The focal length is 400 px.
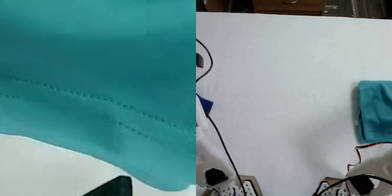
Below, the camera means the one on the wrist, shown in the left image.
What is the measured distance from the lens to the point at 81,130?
0.140 m

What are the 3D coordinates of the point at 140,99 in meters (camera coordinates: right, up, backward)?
(0.014, -0.001, -0.131)

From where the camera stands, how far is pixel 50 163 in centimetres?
16.1

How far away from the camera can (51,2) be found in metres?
0.123

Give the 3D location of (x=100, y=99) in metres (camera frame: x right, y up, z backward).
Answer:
(0.001, -0.001, -0.135)

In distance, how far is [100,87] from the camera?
13.3cm

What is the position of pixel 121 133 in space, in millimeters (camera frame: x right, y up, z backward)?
(8, -12, -134)

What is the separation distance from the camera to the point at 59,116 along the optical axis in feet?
0.461

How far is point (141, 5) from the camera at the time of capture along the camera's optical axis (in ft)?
0.386

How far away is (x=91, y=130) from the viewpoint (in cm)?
13.9

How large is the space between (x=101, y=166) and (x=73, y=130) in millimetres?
24

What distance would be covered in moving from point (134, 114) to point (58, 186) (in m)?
0.053

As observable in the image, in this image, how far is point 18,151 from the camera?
6.40 inches

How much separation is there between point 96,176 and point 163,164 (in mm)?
36

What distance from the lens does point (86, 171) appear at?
159mm

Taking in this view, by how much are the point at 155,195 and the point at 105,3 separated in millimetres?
78

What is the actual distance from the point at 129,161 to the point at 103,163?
0.064 feet
